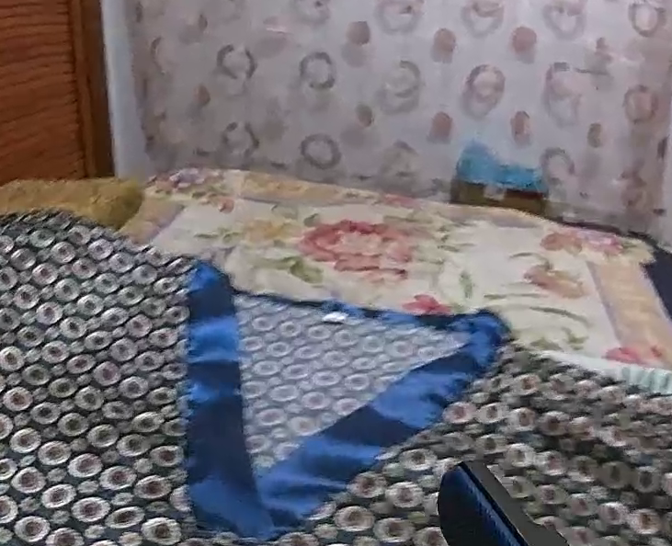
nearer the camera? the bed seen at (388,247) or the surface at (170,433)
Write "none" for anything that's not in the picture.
the surface at (170,433)
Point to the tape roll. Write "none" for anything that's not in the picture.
none
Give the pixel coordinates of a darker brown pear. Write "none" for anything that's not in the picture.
none
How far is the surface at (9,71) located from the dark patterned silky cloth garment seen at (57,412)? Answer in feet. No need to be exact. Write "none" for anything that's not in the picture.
3 ft
